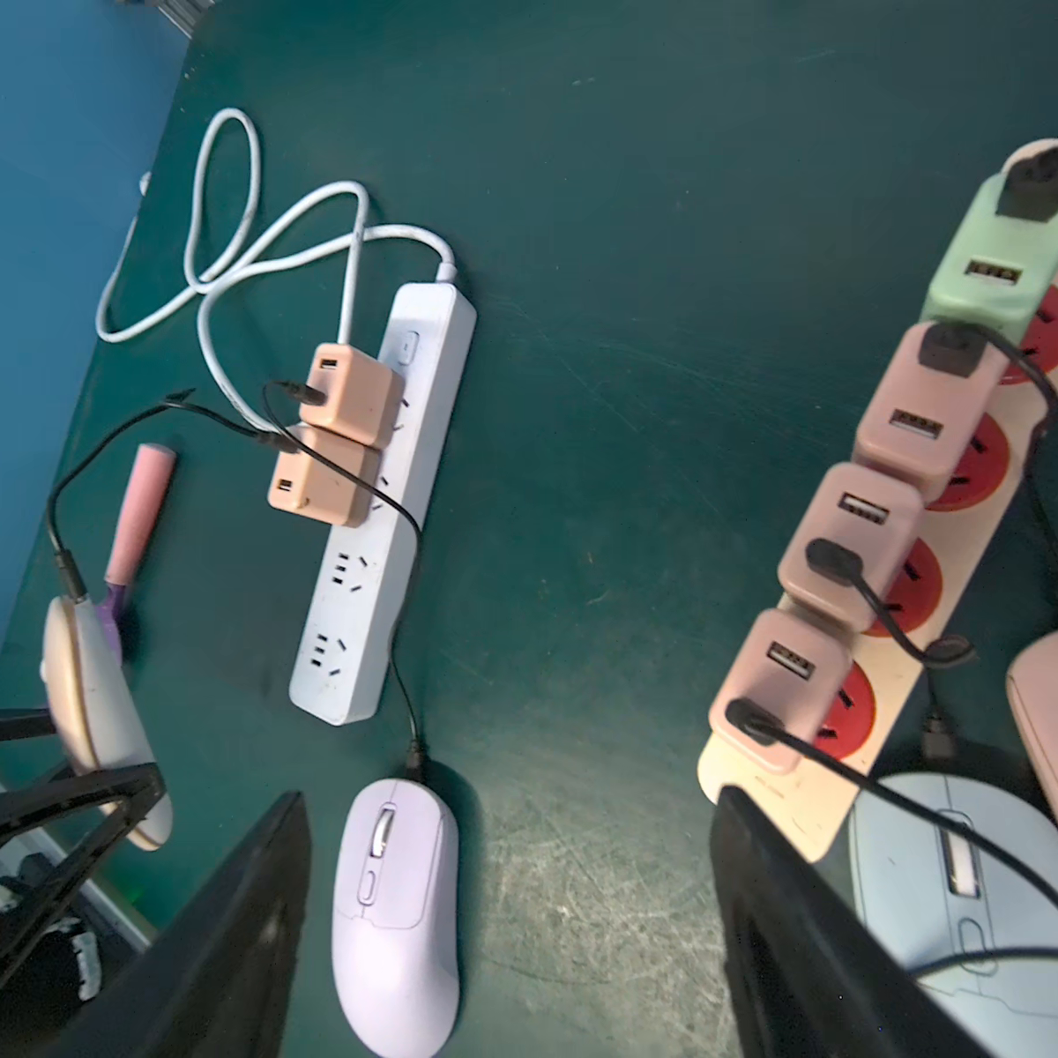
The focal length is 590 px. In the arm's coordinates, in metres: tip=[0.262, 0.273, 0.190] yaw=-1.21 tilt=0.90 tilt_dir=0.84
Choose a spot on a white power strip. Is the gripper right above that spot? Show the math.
White power strip: pixel (365, 563)
Where the gripper would land: (714, 762)
Gap right in the image ≈ -0.171 m
Gap up in the image ≈ 0.084 m
Image right, in the arm's axes = (cos(yaw), sin(yaw)) = (cos(-1.21), sin(-1.21)) = (0.353, -0.936)
Image up, in the arm's axes = (-sin(yaw), cos(yaw)) = (0.936, 0.353)
Move = gap right × image right + gap up × image up = -0.171 × (0.353, -0.936) + 0.084 × (0.936, 0.353) = (0.018, 0.190) m
Target = tip + move = (0.262, 0.273) + (0.018, 0.190) = (0.280, 0.463) m
Distance to move = √(0.018² + 0.190²) = 0.191 m
Lined up (within 0.02 m)? 0.191 ≥ 0.02, so no
